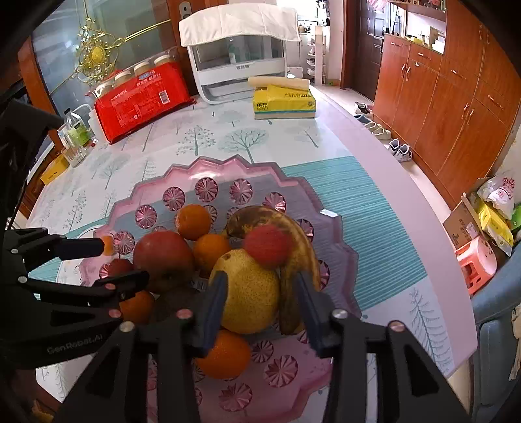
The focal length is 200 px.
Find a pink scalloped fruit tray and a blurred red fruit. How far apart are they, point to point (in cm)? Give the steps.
Pink scalloped fruit tray: pixel (329, 257), depth ≈ 15.2 cm
Blurred red fruit: pixel (267, 246), depth ≈ 14.4 cm
Difference in the image plane ≈ 5.1 cm
Depth difference = 15.2 - 14.4 = 0.8 cm
Straight-line distance = sqrt(difference in the image plane^2 + depth difference^2) = sqrt(5.1^2 + 0.8^2) = 5.2 cm
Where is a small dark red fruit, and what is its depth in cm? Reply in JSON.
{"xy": [119, 268], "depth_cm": 15.8}
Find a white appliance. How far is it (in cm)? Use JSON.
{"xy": [241, 59], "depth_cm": 37.3}
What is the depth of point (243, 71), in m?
0.393
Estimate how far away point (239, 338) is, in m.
0.132
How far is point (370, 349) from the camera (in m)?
0.062
